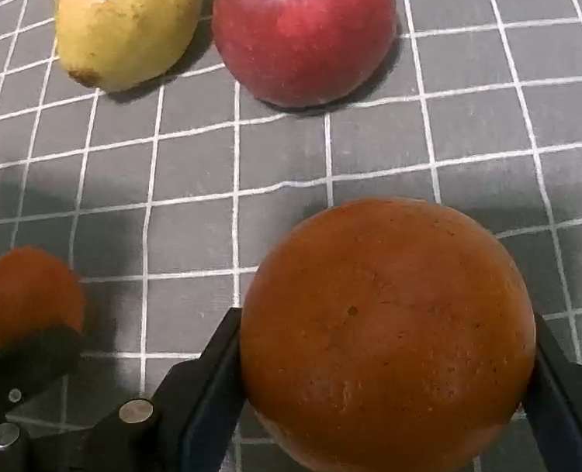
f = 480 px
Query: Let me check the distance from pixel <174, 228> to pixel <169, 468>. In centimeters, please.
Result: It comes to 13.7 cm.
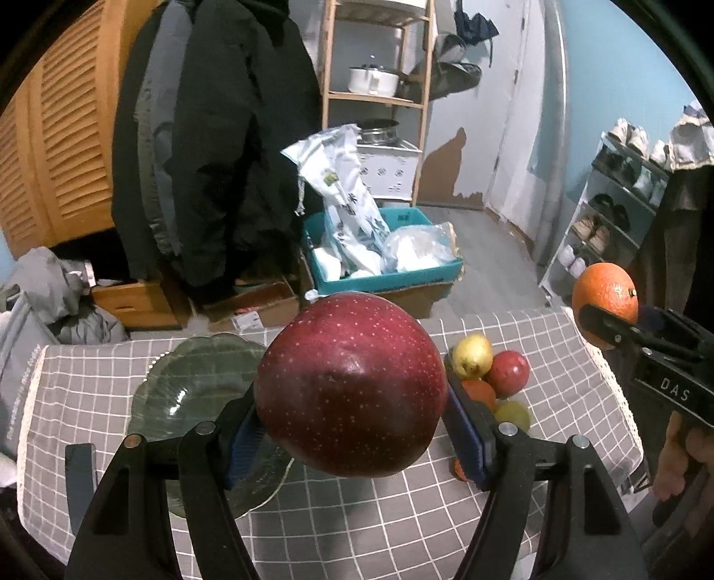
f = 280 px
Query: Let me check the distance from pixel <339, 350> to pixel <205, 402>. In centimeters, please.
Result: It comes to 34.6 cm.
